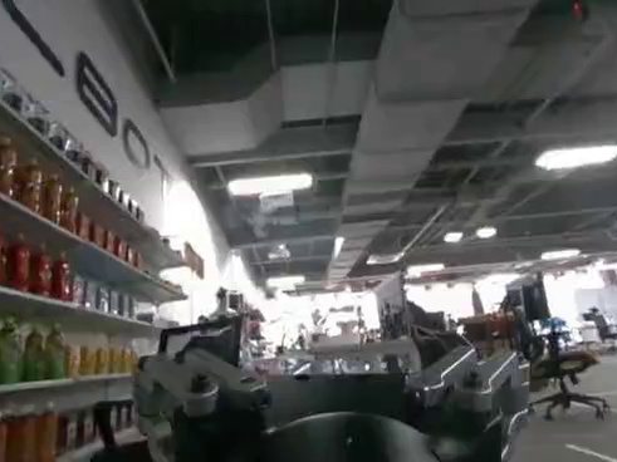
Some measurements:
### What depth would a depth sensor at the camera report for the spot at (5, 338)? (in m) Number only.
0.133

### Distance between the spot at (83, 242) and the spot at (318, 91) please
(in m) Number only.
0.348

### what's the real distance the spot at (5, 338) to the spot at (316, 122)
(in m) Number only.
0.477

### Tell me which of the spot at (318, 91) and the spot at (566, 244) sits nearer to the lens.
spot at (318, 91)

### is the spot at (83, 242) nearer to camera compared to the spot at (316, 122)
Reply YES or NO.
YES

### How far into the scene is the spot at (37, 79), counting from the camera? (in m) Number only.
0.212

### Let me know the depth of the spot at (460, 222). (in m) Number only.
0.759

